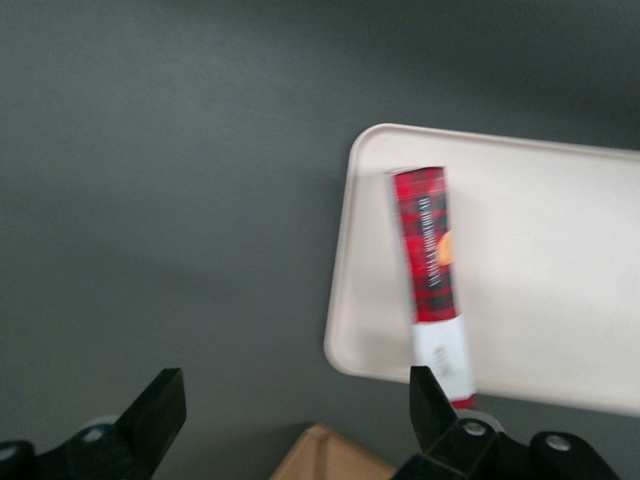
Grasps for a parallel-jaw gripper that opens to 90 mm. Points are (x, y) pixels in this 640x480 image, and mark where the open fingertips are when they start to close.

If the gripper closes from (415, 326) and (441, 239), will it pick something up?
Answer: No

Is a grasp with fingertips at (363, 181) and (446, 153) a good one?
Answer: No

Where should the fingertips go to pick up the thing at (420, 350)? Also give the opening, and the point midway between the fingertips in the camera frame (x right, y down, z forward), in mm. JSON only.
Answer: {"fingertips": [[396, 296], [462, 285]], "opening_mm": 58, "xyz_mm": [94, 41, 344]}

